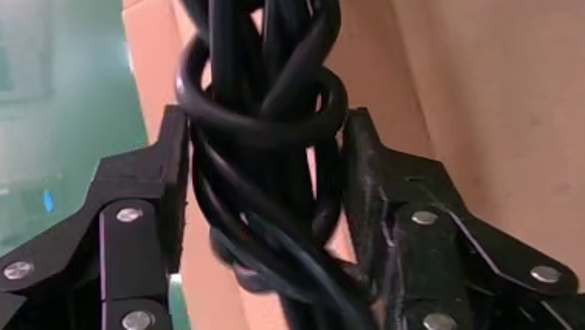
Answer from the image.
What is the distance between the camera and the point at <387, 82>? 283 millimetres
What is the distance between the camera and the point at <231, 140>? 147 millimetres
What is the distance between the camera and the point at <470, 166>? 276 millimetres
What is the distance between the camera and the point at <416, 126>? 286 millimetres
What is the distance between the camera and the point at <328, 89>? 153 millimetres
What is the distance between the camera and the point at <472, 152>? 275 millimetres
